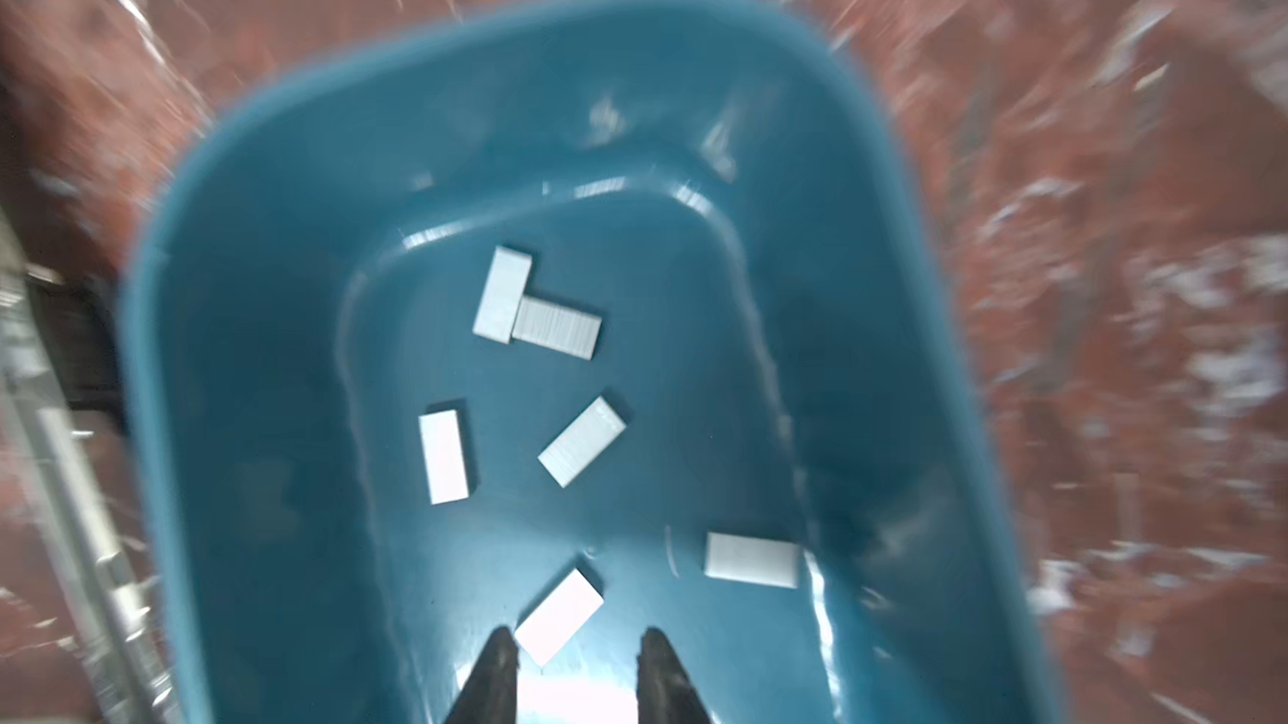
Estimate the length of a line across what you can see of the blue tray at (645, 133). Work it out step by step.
True span ≈ 16.8 cm
Edges: (149, 509), (965, 375)
Span in the image = √((965 − 149)² + (509 − 375)²) = 827 px
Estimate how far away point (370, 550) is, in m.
0.161
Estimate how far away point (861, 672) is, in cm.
14.4
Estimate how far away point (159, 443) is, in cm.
10.7
